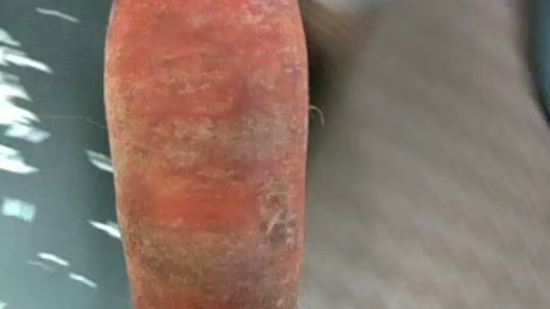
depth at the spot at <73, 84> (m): 0.189
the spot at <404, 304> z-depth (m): 0.235
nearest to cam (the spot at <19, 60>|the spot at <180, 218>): spot at <180, 218>
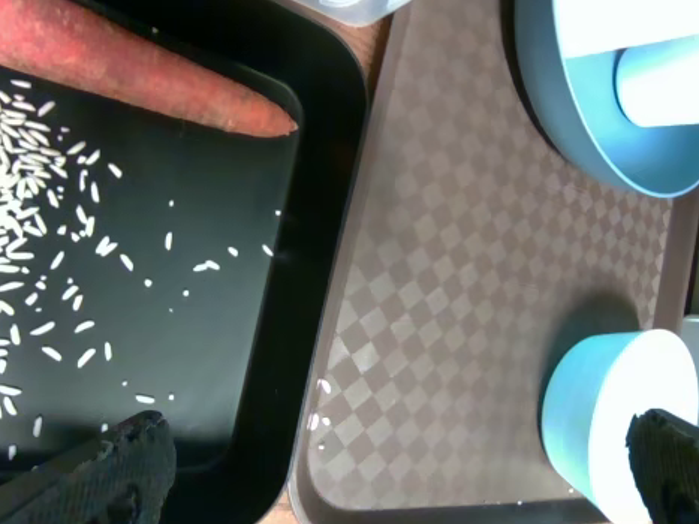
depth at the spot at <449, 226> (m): 0.255
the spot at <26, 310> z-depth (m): 0.171
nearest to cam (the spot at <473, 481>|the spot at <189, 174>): spot at <189, 174>
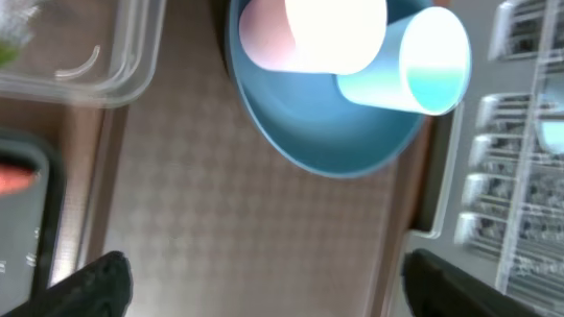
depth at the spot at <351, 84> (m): 0.287
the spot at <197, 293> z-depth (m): 0.264
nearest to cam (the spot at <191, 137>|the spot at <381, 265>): spot at <191, 137>
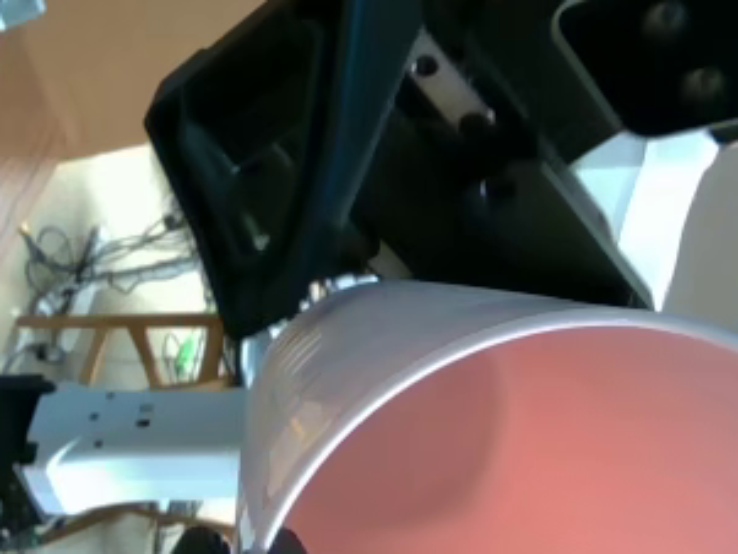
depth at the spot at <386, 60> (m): 0.157
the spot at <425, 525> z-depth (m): 0.165
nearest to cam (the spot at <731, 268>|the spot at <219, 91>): spot at <219, 91>
